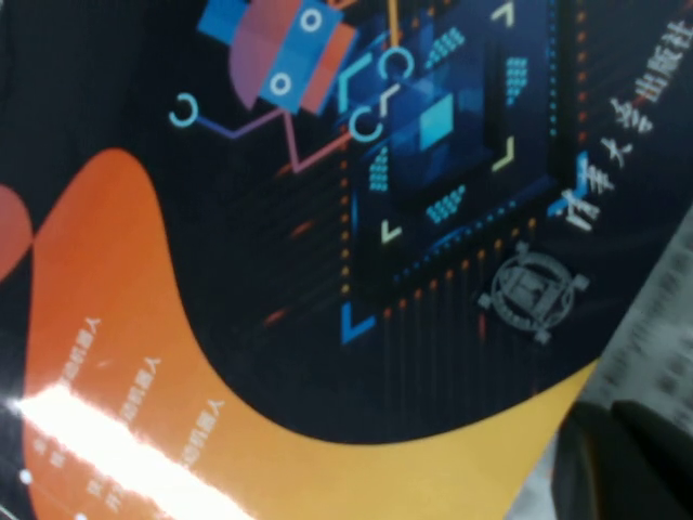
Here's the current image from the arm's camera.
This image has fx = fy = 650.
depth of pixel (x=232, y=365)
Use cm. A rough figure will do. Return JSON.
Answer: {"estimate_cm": 13}
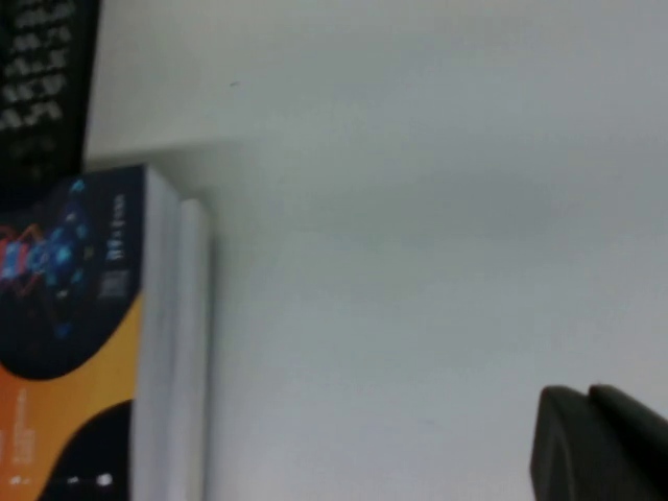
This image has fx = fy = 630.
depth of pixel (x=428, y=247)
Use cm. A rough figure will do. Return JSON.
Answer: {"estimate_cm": 32}
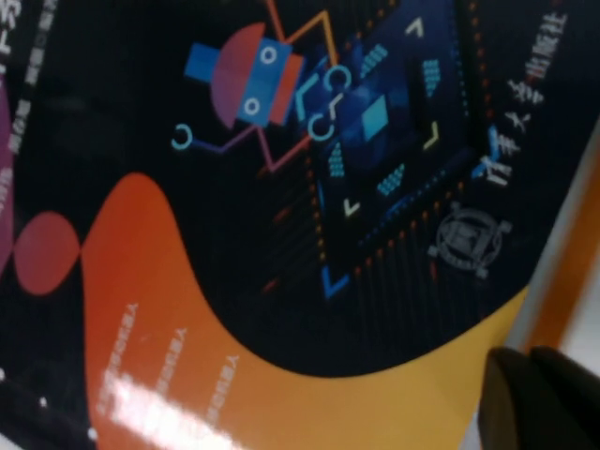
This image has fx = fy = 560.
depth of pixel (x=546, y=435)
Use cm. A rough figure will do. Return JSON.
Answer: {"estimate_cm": 8}
